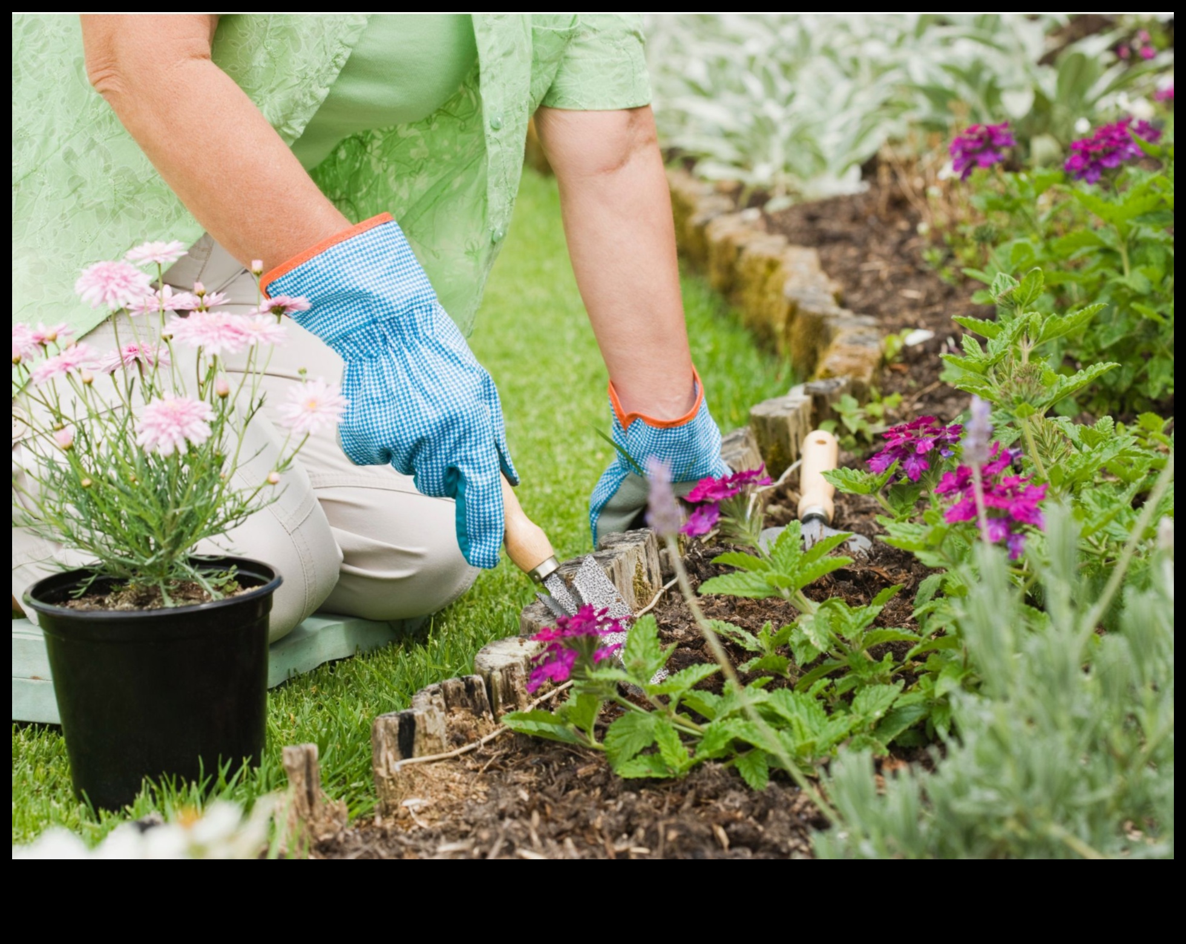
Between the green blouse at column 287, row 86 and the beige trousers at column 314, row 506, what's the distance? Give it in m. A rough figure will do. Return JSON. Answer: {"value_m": 0.29}
